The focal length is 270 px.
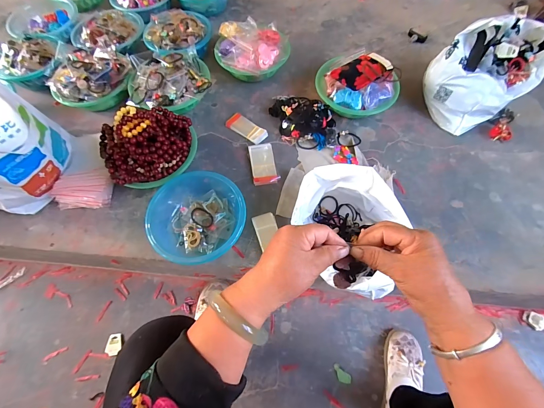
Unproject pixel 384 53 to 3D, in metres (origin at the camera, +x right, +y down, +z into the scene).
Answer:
(0.400, -0.535, 0.948)

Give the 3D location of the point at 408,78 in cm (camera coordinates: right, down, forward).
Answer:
(45.2, -41.6, 88.7)

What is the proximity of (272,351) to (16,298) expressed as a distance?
0.775 m

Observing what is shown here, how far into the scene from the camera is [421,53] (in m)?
0.956

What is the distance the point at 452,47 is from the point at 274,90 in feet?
1.653

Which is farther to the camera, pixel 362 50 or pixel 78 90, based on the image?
pixel 362 50

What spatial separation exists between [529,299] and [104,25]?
1454 millimetres

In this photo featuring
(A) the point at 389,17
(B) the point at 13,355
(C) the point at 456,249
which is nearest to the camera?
(C) the point at 456,249

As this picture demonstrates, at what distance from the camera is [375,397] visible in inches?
26.54

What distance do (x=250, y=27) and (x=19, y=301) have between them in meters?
1.103

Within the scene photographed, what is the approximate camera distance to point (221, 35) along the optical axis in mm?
867

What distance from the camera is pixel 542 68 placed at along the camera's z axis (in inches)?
29.07

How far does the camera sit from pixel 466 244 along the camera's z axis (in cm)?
65.8

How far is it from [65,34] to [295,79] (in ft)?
2.879

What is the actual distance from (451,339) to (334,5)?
4.202 ft

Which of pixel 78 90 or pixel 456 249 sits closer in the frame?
pixel 456 249

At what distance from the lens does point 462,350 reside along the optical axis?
0.241 m

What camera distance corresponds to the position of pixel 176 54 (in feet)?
2.701

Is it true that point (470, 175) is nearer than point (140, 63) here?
Yes

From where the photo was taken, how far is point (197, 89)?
2.564 feet

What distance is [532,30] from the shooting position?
78.8 cm

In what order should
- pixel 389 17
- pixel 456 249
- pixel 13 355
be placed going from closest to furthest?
pixel 456 249
pixel 13 355
pixel 389 17

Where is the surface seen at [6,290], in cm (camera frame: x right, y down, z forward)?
(-80.2, 26.0, 80.7)
